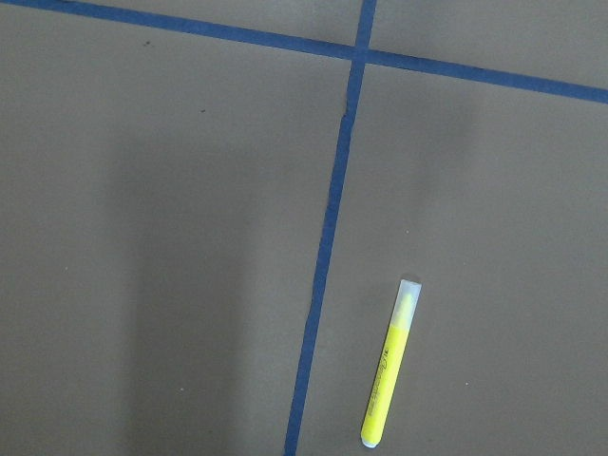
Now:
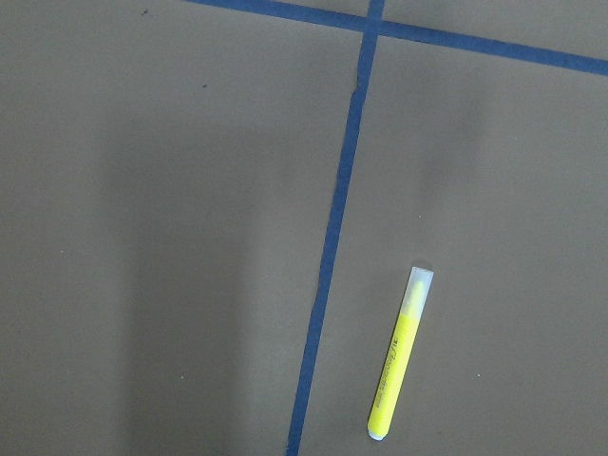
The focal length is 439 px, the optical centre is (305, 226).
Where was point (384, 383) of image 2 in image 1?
[376, 392]
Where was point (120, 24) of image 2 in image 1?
[123, 53]
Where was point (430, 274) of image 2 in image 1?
[418, 286]
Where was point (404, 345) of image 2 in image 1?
[394, 355]
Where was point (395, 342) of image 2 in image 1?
[386, 352]
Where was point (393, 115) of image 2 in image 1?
[381, 137]
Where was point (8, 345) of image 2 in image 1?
[13, 358]
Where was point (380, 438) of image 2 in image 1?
[373, 446]
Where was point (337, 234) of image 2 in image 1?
[330, 249]
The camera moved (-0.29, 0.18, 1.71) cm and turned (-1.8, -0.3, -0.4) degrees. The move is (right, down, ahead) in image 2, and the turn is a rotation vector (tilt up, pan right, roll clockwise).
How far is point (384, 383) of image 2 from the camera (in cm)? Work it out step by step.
Same point in image 1: (376, 392)
Lens distortion: small
Without the rotation = (376, 392) rotated by (1.8, 0.3, 0.4) degrees = (376, 377)
Shift in x = 376 - 384 = -8 px, too small to triangulate
Estimated depth ≈ 33.1 cm
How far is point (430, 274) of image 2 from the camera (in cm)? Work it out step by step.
Same point in image 1: (418, 286)
Lens distortion: small
Without the rotation = (418, 286) rotated by (1.8, 0.3, 0.4) degrees = (420, 273)
Shift in x = 420 - 430 = -10 px
Pixels from centre = 420 - 305 = 115 px
Depth = (focal length · move right - pixels from centre · move ahead) / shift = (439 · (-0.29) - 115 · 1.71) / (-10) = (-127.31 - 196.65) / (-10) = -323.96 / (-10) = 32.4 cm
